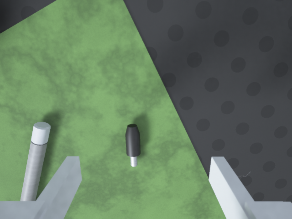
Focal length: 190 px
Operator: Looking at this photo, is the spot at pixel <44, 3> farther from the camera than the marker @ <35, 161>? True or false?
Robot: false
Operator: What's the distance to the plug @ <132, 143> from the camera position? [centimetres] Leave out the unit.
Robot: 14.3
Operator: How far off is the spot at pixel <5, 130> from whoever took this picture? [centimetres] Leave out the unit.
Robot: 14.9
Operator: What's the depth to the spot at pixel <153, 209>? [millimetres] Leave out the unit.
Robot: 176
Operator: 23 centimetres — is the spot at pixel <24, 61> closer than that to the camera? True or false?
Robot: true
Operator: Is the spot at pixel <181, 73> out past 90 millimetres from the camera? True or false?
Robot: true
